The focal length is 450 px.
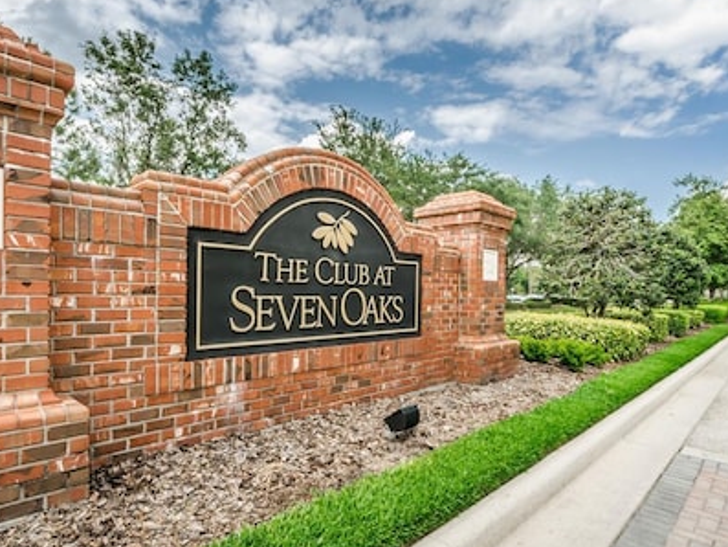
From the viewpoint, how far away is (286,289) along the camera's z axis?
4.00 metres

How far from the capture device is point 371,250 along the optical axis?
480 centimetres

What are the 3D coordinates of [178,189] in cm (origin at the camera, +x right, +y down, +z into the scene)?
(-139, -62, 329)

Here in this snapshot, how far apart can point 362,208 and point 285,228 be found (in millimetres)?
1009

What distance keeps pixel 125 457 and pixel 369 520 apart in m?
1.79

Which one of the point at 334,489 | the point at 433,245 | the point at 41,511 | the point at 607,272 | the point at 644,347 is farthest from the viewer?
the point at 607,272

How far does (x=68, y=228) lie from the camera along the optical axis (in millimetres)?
2767

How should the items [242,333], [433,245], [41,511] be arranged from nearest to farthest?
1. [41,511]
2. [242,333]
3. [433,245]

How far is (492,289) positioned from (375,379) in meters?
2.35

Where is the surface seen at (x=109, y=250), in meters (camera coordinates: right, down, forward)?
(-1.73, -0.16, 2.94)

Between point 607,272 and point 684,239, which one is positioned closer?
point 607,272

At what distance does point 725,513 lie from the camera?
10.9 feet

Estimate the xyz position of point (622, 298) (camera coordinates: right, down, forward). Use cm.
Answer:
(656, 64, 1195)

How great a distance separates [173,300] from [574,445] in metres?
3.62

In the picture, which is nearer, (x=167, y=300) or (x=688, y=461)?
(x=167, y=300)

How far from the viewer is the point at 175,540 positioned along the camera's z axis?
2223mm

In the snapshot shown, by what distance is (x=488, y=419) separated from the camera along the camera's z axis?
463 centimetres

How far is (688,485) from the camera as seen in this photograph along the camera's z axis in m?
3.76

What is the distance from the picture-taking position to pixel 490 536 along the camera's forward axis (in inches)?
106

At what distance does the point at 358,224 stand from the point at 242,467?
2540 millimetres

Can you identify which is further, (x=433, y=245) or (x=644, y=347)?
(x=644, y=347)

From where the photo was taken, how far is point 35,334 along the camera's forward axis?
7.91 feet

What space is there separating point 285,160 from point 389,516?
2883 mm
